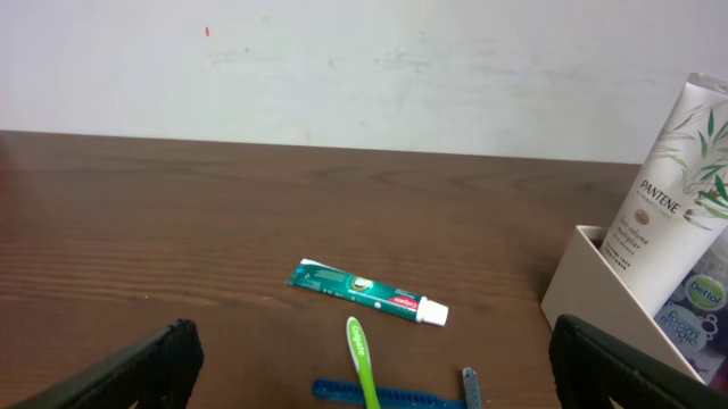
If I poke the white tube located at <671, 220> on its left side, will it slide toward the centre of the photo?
no
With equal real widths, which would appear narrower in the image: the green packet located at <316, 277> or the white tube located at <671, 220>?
the green packet
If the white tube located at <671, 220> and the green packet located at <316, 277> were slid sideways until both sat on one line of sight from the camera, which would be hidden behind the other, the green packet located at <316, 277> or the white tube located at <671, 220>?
the green packet
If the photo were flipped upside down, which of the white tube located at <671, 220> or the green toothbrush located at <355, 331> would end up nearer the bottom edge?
the white tube
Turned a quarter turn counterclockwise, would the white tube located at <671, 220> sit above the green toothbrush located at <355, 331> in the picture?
yes
